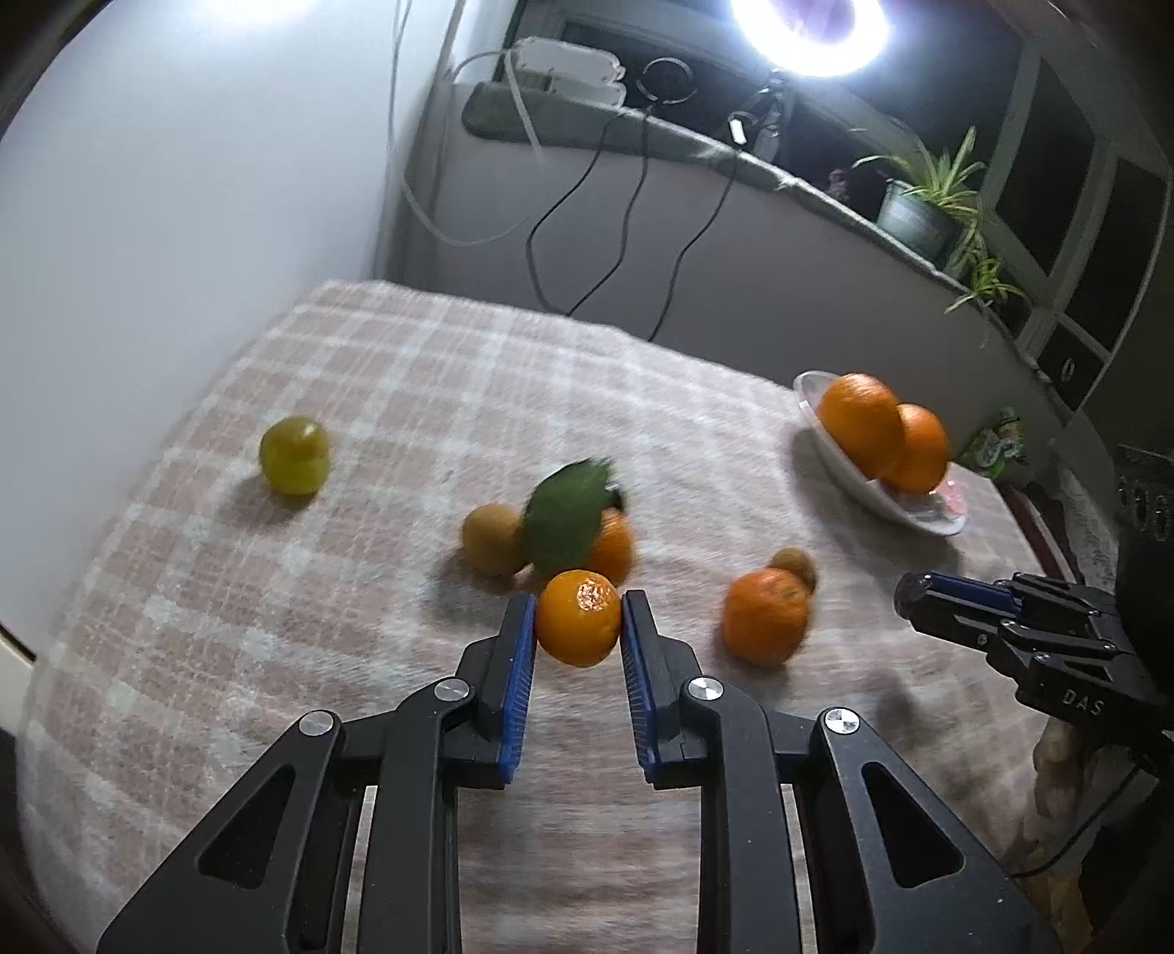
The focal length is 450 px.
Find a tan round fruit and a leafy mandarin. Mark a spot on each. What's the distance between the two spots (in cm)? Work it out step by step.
Tan round fruit: at (493, 537), depth ≈ 15.9 cm
Leafy mandarin: at (608, 545), depth ≈ 16.0 cm
Offset in the image plane ≈ 4.1 cm
Depth offset = 16.0 - 15.9 = 0.1 cm
Straight-line distance = √(offset in the image plane² + depth offset²) = √(4.1² + 0.1²) = 4.1 cm
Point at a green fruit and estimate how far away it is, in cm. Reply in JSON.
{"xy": [293, 453], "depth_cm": 15.5}
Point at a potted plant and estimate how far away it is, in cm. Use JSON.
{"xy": [920, 209], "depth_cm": 48.3}
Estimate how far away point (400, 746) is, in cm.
6.3
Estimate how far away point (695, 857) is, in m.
0.11
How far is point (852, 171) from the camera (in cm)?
91.2
